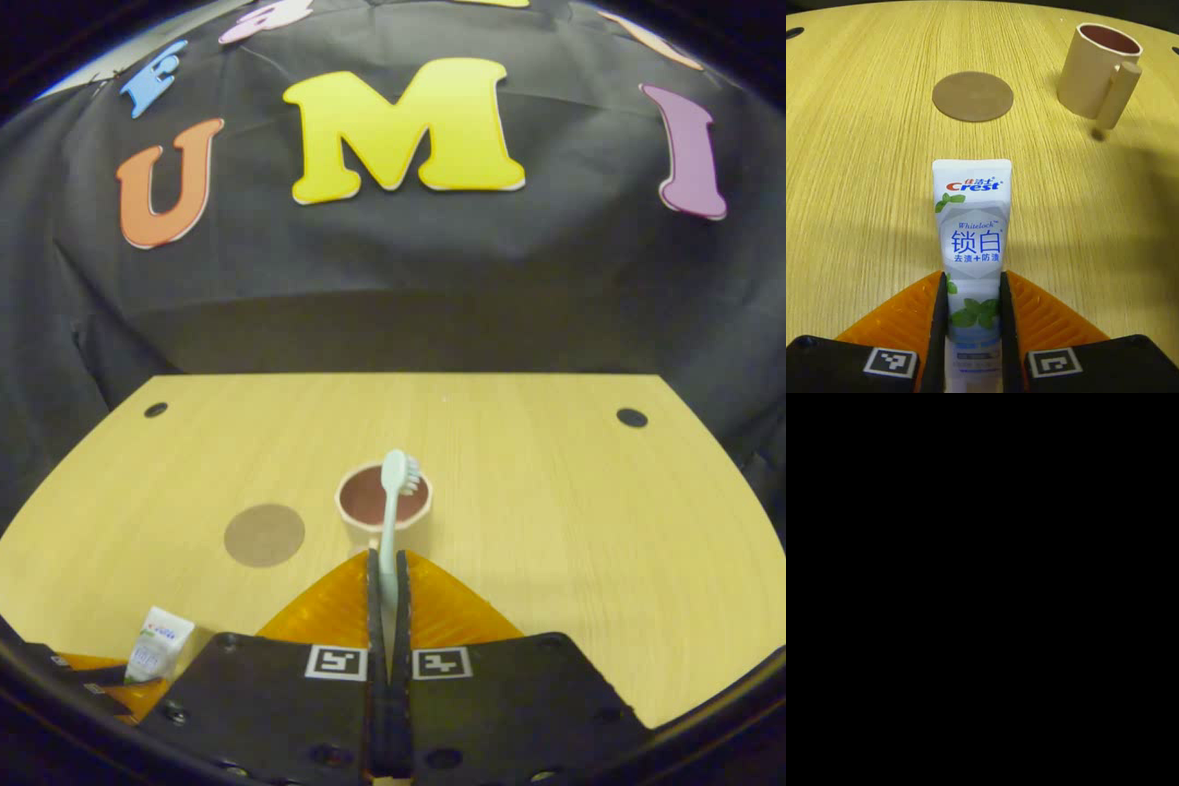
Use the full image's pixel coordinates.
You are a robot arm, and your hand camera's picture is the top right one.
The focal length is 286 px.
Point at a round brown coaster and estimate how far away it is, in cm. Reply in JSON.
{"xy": [972, 96], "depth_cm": 31.4}
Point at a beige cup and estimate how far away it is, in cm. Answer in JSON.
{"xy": [1093, 70], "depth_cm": 26.4}
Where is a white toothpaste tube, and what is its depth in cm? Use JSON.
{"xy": [972, 227], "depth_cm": 12.5}
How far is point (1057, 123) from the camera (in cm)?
30.0
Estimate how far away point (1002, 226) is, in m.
0.128
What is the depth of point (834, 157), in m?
0.249
